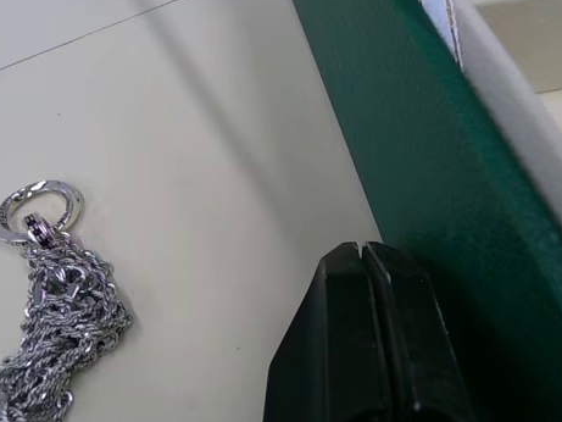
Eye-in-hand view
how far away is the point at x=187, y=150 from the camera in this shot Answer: 14.2 centimeters
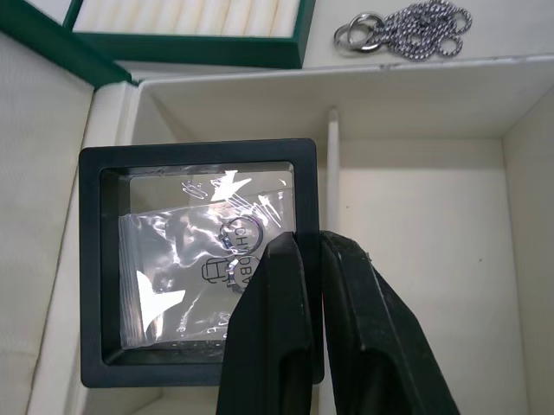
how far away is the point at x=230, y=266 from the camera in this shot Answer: 10.7 centimeters
